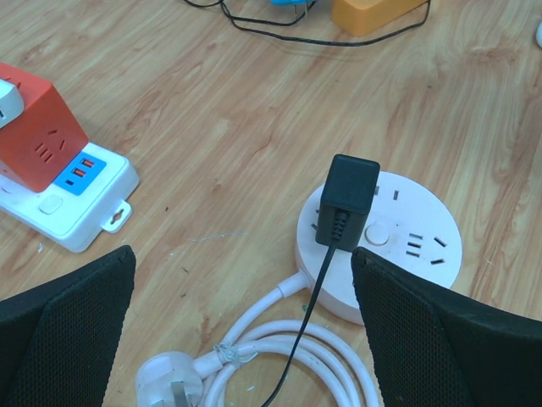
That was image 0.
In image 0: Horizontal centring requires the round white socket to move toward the left.
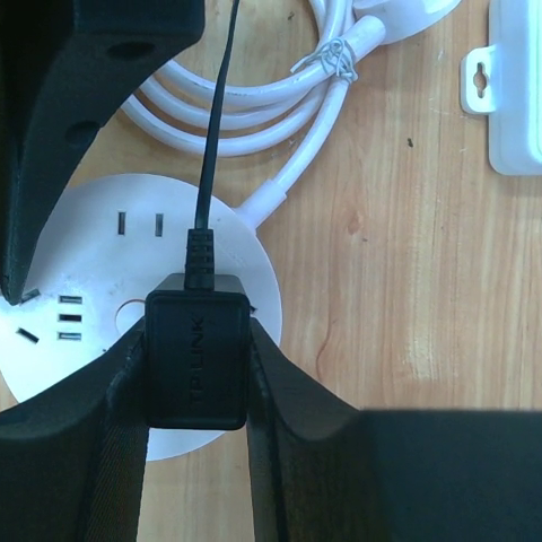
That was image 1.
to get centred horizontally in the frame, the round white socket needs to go right.
